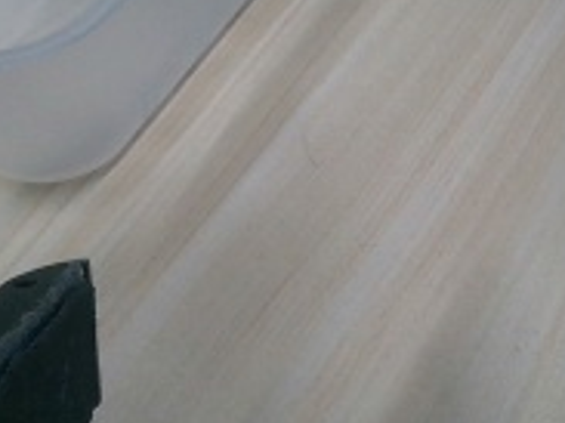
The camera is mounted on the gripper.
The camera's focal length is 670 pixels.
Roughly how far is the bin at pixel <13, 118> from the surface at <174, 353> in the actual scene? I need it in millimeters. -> 58 millimeters.
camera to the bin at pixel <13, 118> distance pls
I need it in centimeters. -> 13.5 centimeters.
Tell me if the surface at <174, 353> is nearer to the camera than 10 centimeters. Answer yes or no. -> No.
